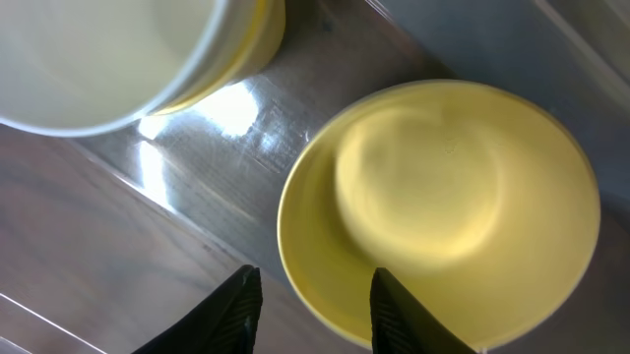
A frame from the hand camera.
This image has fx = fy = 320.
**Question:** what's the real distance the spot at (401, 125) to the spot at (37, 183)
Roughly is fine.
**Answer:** The spot at (37, 183) lies at a distance from the spot at (401, 125) of about 9 inches.

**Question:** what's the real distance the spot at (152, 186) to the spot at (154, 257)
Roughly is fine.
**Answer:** The spot at (154, 257) lies at a distance from the spot at (152, 186) of about 2 inches.

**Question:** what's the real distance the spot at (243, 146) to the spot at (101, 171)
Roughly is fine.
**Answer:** The spot at (101, 171) lies at a distance from the spot at (243, 146) of about 3 inches.

